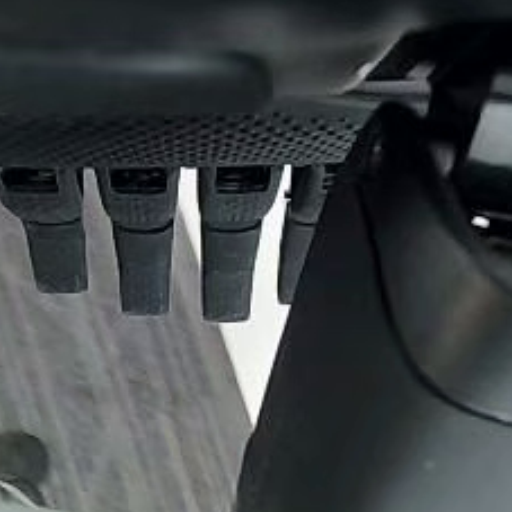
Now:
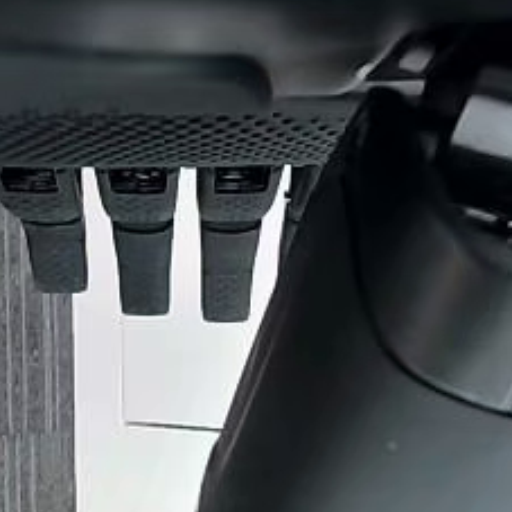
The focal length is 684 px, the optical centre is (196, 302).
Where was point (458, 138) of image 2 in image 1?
on the gripper
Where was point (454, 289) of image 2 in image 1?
on the gripper
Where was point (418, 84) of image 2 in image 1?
on the gripper
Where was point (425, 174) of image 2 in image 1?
on the gripper
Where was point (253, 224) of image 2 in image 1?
on the gripper
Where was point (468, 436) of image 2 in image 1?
on the gripper
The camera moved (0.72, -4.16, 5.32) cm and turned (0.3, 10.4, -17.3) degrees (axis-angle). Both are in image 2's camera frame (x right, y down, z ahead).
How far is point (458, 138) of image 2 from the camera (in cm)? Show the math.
In image 1: it moves with the camera, so can't triangulate
Depth ≈ 5.5 cm
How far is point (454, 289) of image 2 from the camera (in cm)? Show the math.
In image 1: it moves with the camera, so can't triangulate
Depth ≈ 5.2 cm
